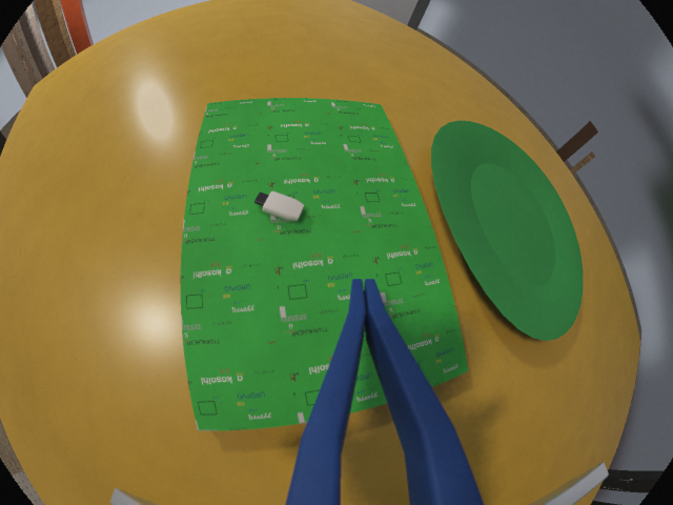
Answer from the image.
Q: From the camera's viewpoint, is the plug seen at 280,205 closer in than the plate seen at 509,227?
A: yes
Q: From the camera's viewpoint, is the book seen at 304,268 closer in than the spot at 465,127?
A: yes
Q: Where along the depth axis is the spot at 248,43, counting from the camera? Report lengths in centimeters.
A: Looks like 23.6cm.
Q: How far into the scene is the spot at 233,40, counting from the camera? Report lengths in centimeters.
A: It's 23.7cm away.
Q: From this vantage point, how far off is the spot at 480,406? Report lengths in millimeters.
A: Roughly 130mm from the viewpoint.
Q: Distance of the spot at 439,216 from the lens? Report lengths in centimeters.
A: Approximately 18.0cm.
